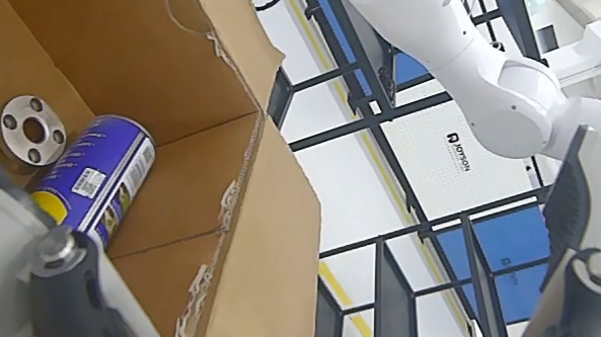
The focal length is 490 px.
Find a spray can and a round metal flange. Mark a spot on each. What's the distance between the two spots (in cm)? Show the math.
Spray can: at (96, 175), depth ≈ 34.5 cm
Round metal flange: at (11, 138), depth ≈ 33.3 cm
Difference across the image ≈ 6.2 cm
Depth difference = 34.5 − 33.3 = 1.2 cm
Total distance = √(difference across the image² + depth difference²) = √(6.2² + 1.2²) = 6.3 cm
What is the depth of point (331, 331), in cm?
201.8
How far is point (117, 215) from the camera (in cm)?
35.0
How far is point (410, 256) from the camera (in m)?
3.590
